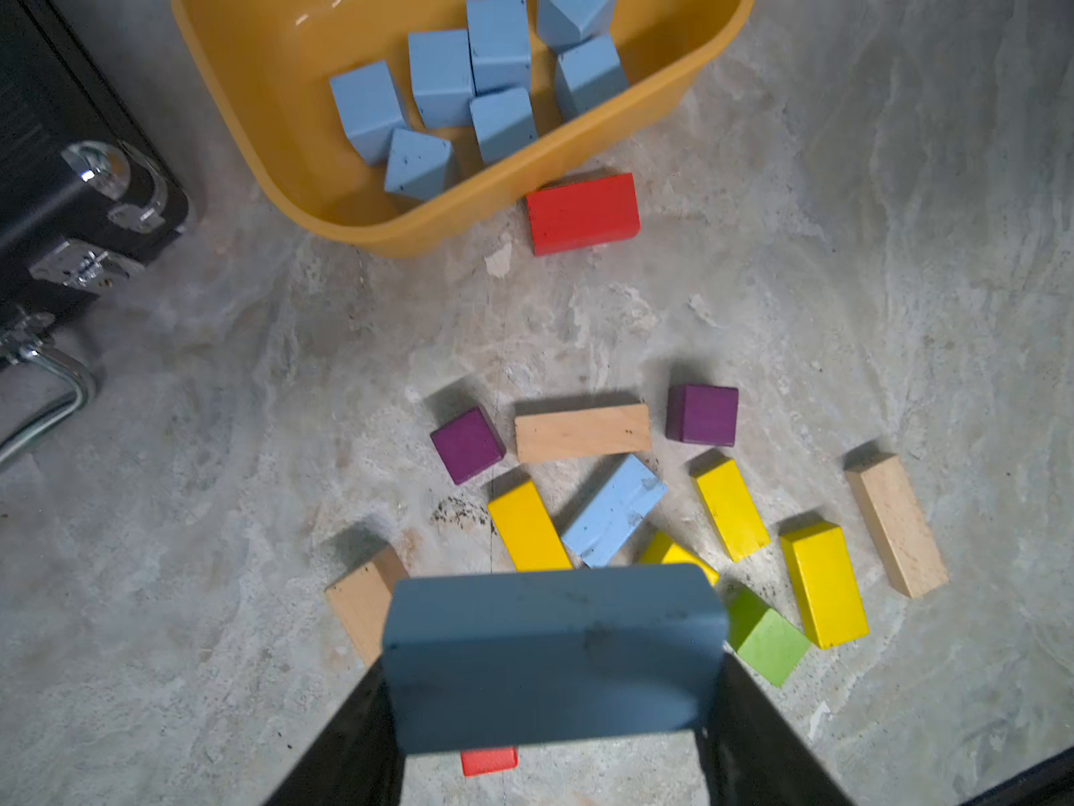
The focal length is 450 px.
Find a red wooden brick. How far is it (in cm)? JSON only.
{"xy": [587, 213], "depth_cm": 24.9}
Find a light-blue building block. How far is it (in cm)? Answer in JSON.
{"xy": [367, 102], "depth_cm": 22.8}
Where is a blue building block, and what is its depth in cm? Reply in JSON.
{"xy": [546, 656], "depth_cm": 7.8}
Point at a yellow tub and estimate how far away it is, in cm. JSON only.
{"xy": [269, 48], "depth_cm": 24.6}
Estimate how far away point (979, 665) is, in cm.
27.3
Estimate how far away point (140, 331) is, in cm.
25.8
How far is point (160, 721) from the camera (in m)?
0.263
